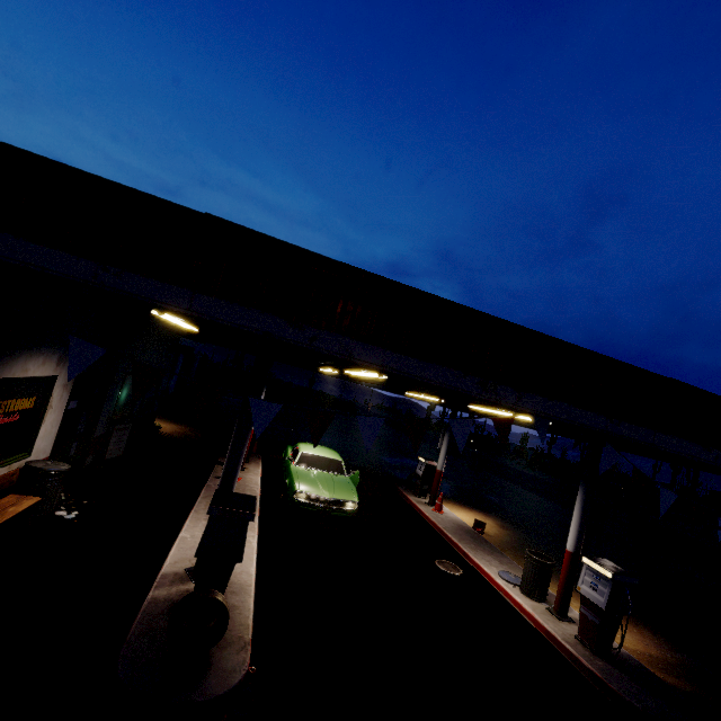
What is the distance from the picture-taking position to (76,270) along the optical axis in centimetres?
269

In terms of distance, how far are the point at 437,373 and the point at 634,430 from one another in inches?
97.6

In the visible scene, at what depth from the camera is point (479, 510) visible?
1540 cm

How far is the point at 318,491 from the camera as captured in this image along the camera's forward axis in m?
9.62

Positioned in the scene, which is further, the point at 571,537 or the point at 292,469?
the point at 292,469

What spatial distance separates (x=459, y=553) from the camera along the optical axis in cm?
1030

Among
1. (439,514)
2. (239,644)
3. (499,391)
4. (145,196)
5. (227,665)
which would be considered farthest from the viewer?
(439,514)

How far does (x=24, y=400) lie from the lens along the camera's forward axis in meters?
6.25

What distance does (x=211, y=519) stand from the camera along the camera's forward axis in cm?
491

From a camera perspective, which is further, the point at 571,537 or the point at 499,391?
the point at 571,537

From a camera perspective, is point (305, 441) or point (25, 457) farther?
point (305, 441)

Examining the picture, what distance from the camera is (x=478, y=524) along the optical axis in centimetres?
1285

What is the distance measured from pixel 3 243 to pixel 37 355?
472 centimetres

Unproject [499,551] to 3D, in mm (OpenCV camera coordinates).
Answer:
(4161, 5711, 10781)

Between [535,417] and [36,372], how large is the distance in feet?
26.0

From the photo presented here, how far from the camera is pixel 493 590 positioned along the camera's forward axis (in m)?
8.57

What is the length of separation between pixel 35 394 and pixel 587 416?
343 inches

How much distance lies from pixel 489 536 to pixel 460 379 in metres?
11.3

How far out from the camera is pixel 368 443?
3564mm

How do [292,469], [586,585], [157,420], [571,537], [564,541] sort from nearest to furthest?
[586,585] → [571,537] → [292,469] → [564,541] → [157,420]

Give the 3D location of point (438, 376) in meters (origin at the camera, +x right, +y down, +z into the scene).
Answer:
(0.74, 0.15, 3.42)

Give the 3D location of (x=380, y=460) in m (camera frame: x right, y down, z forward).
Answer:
(1.19, 6.02, 21.78)

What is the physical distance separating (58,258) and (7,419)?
5176mm
